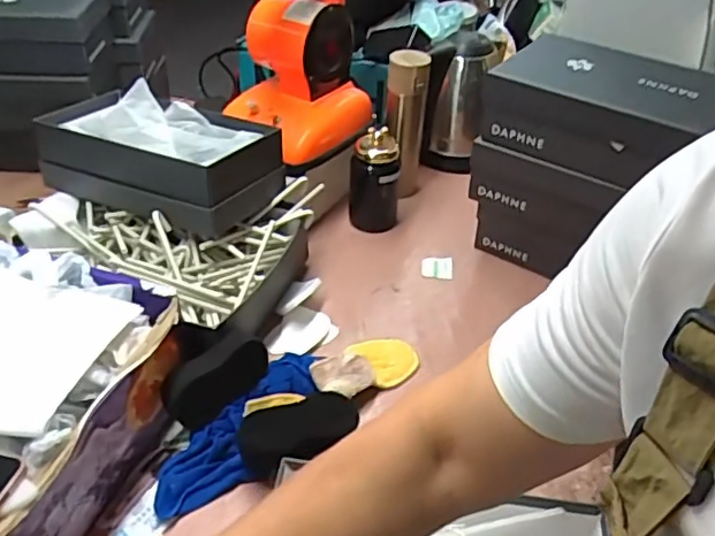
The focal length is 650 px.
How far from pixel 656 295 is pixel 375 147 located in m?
0.741

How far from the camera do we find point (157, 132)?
2.623 ft

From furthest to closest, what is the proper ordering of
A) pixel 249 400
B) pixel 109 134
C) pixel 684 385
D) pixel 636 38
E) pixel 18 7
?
pixel 636 38, pixel 18 7, pixel 109 134, pixel 249 400, pixel 684 385

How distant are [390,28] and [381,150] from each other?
1.430ft

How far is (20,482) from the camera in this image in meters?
0.520

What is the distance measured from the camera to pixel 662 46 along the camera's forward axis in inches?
43.05

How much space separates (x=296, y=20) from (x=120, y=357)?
0.542 meters

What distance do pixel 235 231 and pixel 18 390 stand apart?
31.0cm

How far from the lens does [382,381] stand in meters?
0.785

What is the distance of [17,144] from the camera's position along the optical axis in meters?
1.094

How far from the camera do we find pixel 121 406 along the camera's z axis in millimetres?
627

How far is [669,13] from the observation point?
1067 millimetres

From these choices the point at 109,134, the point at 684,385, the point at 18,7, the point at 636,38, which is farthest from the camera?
the point at 636,38

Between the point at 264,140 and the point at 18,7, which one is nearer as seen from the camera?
the point at 264,140

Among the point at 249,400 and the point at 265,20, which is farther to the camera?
the point at 265,20

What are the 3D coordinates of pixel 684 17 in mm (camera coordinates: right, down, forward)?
(539, -413, 1075)

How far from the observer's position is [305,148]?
0.952 meters

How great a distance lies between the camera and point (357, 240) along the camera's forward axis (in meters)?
1.027

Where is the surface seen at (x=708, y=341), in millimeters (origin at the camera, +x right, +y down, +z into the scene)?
(137, 28, 254)

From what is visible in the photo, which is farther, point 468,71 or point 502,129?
point 468,71

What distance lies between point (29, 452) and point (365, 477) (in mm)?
311

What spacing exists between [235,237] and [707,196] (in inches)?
26.31

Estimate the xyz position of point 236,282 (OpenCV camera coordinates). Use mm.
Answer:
(-151, 18, 816)
